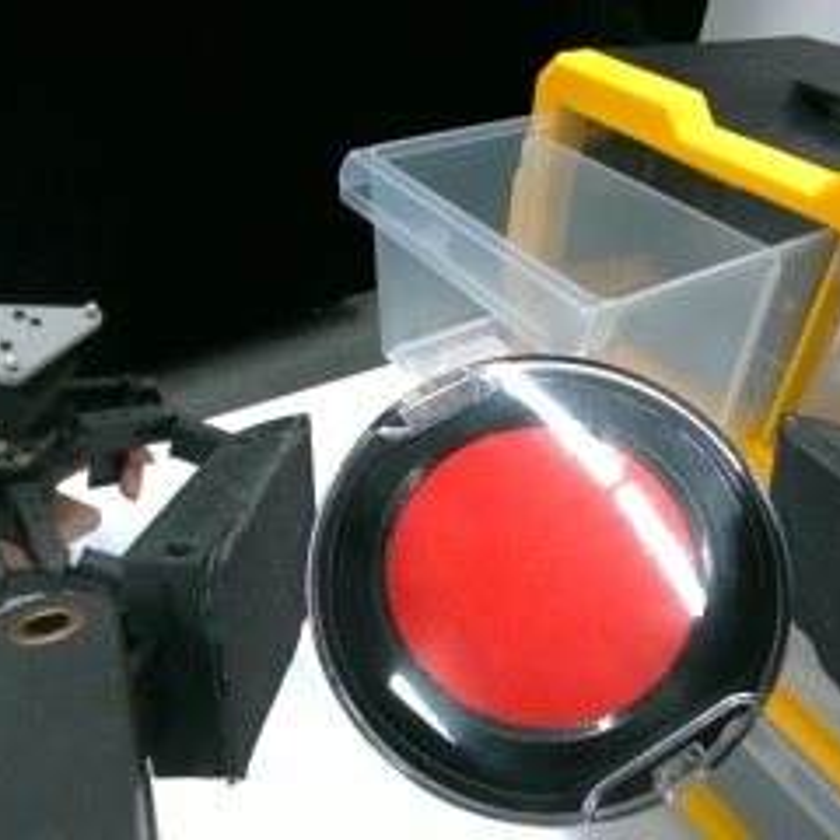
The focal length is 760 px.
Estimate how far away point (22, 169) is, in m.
1.21
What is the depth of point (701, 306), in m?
0.20
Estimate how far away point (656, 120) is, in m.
0.25
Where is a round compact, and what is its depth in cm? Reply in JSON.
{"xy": [547, 561], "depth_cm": 8.2}
